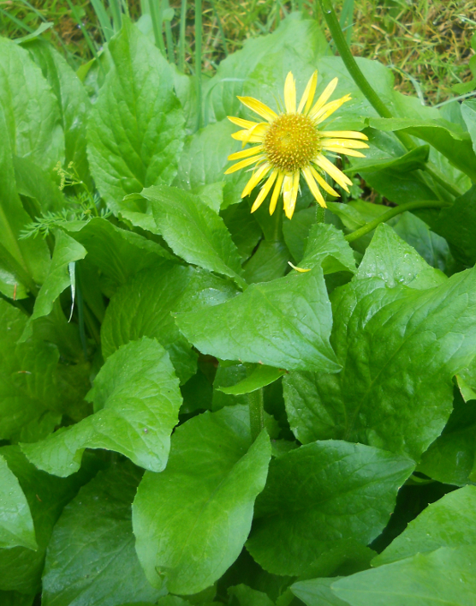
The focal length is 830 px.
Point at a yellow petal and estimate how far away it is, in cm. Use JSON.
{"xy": [344, 135], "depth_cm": 31.2}
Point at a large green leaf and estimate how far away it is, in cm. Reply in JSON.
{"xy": [133, 120], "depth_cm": 34.5}
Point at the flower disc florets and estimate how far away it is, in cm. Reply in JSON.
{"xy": [291, 142], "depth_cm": 31.6}
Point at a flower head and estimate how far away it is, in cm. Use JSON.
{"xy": [294, 147], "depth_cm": 31.5}
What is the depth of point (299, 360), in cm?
25.3
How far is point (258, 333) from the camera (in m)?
0.261
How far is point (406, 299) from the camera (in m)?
0.280
